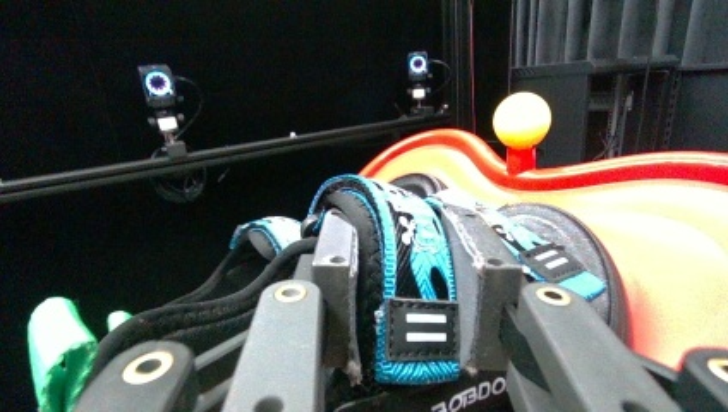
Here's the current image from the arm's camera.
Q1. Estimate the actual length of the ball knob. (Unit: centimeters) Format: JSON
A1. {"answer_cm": 4.9}

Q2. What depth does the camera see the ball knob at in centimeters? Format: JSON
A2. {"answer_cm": 21.9}

